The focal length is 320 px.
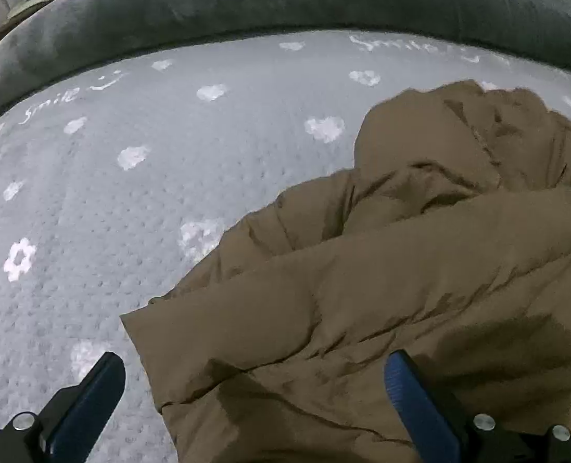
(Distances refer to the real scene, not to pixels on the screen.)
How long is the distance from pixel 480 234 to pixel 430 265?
3.4cm

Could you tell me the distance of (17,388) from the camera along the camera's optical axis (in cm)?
17.5

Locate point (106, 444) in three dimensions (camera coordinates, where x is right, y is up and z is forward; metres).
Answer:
(-0.119, -0.143, 0.157)

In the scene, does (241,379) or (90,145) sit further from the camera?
(90,145)

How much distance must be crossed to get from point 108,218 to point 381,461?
0.283 m

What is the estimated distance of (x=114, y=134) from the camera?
0.336 metres

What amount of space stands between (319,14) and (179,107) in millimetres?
283

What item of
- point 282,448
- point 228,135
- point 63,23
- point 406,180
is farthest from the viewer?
point 63,23

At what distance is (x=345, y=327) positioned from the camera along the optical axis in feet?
0.459

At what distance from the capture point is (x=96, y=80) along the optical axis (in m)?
0.431

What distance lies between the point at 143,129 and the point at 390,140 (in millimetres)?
272

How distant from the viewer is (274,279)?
0.150 m

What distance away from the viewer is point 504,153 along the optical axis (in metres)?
0.198

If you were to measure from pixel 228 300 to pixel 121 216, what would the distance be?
0.173 m

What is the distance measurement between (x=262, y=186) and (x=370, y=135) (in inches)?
4.03

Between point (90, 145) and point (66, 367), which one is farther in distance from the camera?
point (90, 145)

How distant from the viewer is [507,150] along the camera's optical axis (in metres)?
0.198

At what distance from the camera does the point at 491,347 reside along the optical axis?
0.413ft

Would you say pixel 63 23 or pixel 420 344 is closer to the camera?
pixel 420 344

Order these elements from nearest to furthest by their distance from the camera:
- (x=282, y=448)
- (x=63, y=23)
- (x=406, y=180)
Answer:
1. (x=282, y=448)
2. (x=406, y=180)
3. (x=63, y=23)

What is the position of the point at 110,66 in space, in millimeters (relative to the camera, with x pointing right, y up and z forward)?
(-294, 302, 452)

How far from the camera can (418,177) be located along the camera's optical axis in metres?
0.170

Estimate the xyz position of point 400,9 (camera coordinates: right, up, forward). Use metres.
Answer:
(0.197, 0.370, 0.414)
